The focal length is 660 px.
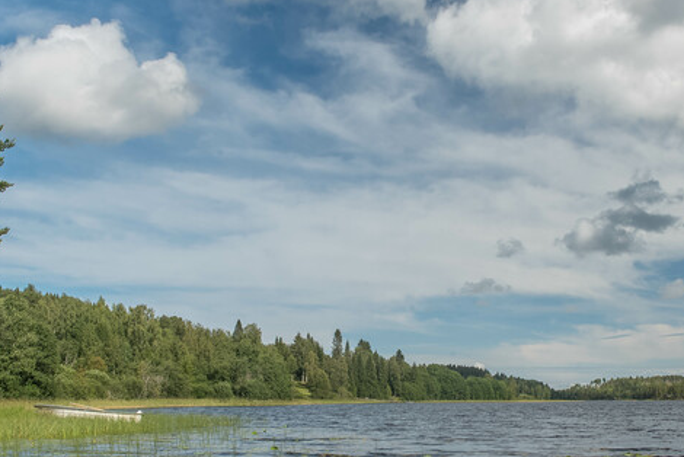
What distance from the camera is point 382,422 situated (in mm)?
70154

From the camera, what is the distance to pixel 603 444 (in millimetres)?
35478

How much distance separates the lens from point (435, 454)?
31234 mm

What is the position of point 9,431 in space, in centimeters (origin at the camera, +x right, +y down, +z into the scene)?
(-1677, 1060, 3597)

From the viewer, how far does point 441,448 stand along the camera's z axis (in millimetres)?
34839

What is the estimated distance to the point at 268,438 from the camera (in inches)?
1681

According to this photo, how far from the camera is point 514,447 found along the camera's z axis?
3486 centimetres

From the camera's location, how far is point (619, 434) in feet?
147

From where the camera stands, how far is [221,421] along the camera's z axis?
56.7 m

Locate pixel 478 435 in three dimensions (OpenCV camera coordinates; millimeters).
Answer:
(10008, 15228, 46378)

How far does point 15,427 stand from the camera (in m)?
37.3
